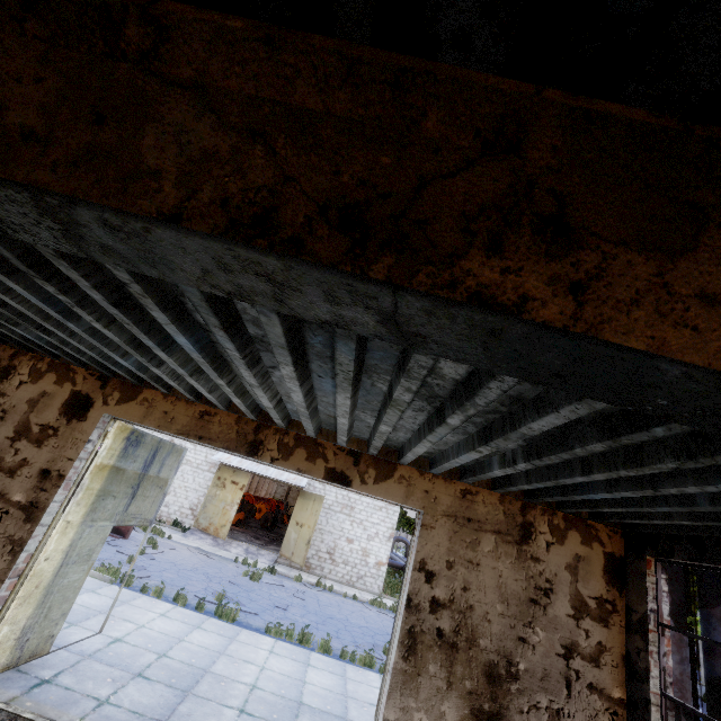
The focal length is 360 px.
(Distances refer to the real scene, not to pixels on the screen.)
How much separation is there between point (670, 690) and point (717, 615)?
386cm

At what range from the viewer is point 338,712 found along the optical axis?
7395mm

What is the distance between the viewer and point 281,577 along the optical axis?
1795 centimetres

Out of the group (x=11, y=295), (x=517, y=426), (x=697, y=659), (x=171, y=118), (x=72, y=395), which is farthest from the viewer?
(x=697, y=659)

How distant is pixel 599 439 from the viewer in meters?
2.72

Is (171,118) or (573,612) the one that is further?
(573,612)

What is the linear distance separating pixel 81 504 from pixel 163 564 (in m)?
9.94

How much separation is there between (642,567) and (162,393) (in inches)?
316

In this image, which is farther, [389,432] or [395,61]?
[389,432]

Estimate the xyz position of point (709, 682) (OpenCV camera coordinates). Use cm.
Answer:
(658, 607, 680)

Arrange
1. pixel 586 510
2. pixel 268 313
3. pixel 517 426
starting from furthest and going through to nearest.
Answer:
1. pixel 586 510
2. pixel 517 426
3. pixel 268 313

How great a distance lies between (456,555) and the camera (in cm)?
554

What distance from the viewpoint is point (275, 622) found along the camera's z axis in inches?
450

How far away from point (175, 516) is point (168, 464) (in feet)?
57.4

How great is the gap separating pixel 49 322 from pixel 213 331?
278 centimetres

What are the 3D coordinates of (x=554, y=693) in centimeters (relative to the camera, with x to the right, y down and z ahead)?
(266, 456, 494)

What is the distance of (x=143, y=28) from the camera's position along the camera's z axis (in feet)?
2.48

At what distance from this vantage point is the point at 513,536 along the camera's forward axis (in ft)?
18.6

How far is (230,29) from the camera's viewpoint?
0.73 metres

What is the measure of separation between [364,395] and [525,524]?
393 centimetres

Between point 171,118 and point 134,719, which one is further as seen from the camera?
point 134,719

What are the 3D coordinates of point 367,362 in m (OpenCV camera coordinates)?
(0.06, 0.01, 3.01)

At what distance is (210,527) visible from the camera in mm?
21656
